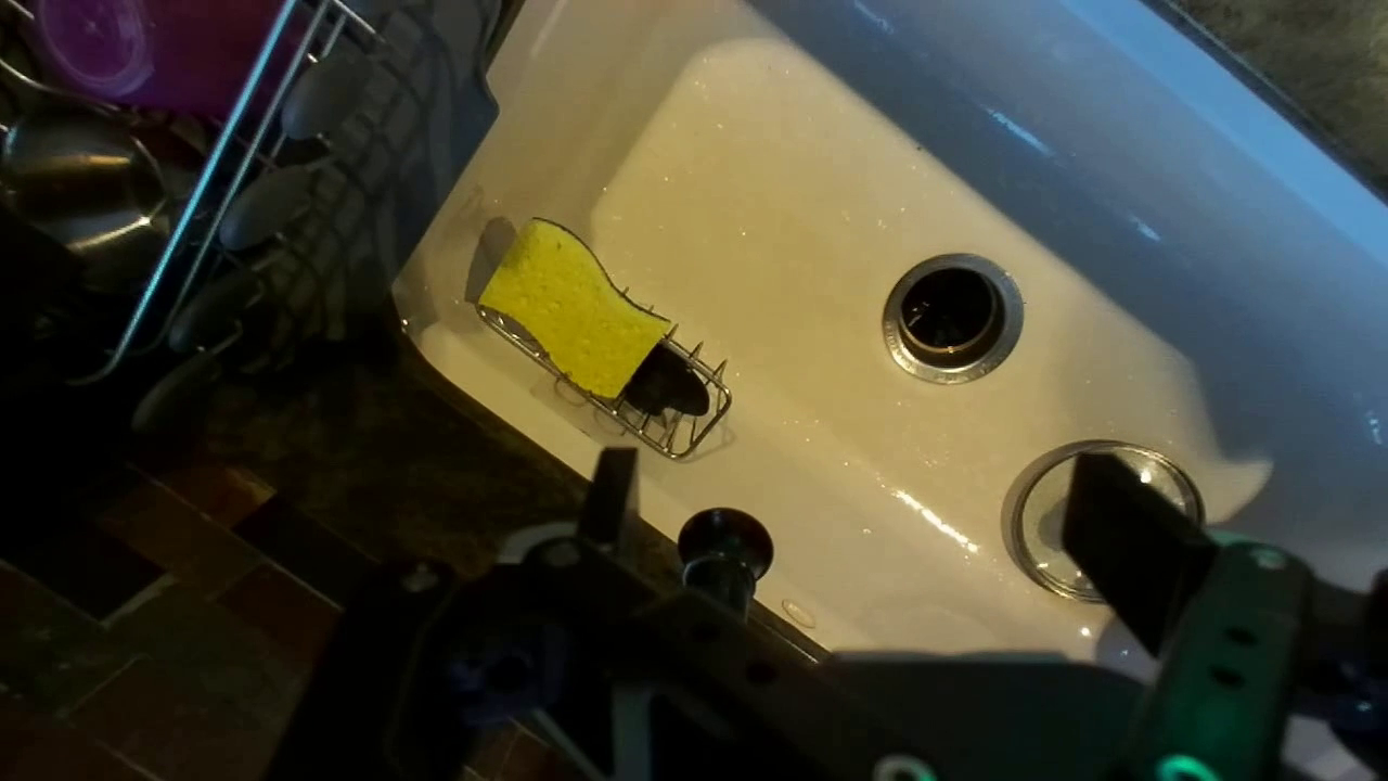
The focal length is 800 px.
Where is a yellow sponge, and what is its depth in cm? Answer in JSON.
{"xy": [551, 291], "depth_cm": 53.1}
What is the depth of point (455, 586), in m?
0.109
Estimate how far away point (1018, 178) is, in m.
0.620
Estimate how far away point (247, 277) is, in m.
0.380
